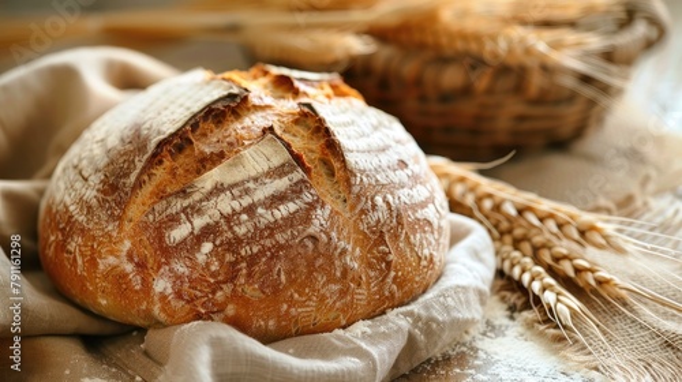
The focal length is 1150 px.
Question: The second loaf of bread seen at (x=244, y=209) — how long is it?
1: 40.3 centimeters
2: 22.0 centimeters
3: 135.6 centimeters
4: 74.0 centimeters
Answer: 2

